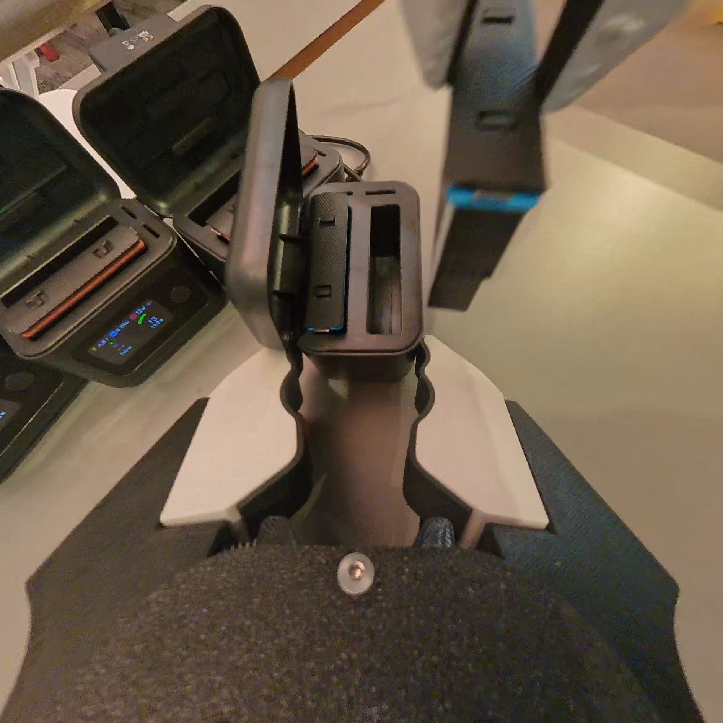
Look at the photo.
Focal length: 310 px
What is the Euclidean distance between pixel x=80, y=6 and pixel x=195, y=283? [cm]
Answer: 11.9 cm.
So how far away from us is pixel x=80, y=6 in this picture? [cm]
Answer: 12.9 cm.
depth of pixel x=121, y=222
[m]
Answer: 0.136 m.
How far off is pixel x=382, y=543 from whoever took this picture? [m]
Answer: 0.130 m.
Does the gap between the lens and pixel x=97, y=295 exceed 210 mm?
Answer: No.
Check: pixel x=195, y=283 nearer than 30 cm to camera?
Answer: Yes.
